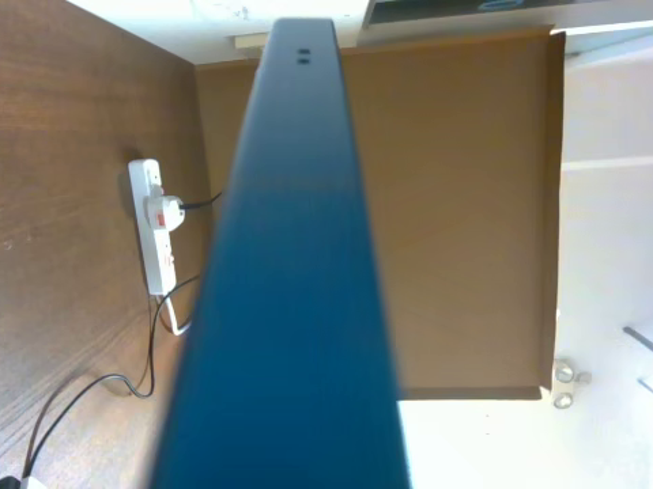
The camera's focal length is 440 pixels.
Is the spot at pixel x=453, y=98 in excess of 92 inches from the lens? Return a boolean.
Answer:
False
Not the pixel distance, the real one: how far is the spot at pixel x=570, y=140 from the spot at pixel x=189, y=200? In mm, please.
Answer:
The spot at pixel x=570, y=140 and the spot at pixel x=189, y=200 sit about 2105 millimetres from each other.
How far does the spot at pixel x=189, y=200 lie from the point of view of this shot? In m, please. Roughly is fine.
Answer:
From where the picture was taken, the spot at pixel x=189, y=200 is about 0.89 metres away.
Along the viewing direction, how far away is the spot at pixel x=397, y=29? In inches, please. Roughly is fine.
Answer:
Measured from the camera, the spot at pixel x=397, y=29 is 35 inches away.
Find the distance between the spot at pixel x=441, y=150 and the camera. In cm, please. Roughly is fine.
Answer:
The spot at pixel x=441, y=150 has a depth from the camera of 99 centimetres.
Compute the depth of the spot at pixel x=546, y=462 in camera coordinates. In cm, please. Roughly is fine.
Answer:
The distance from the camera to the spot at pixel x=546, y=462 is 292 centimetres.
